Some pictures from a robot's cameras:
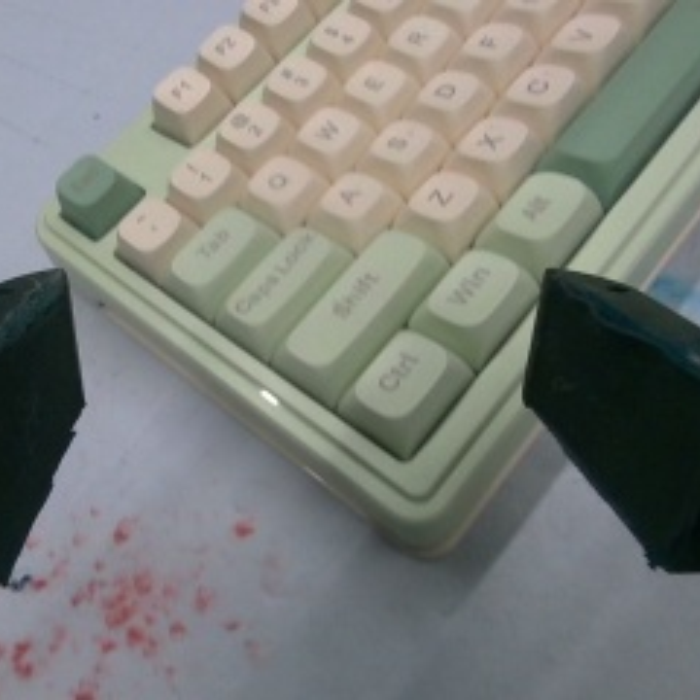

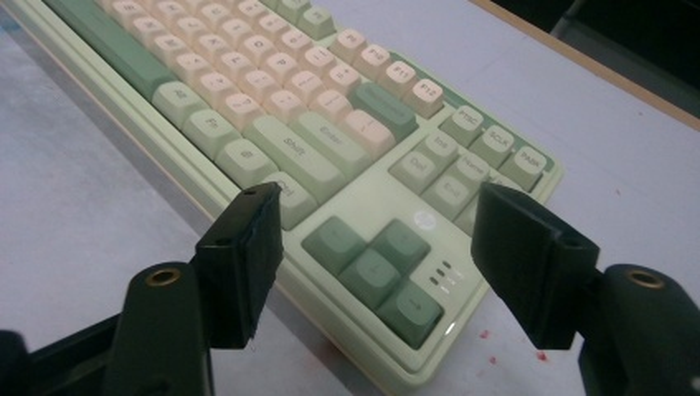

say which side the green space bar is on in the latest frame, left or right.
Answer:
left
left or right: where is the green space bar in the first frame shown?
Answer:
right
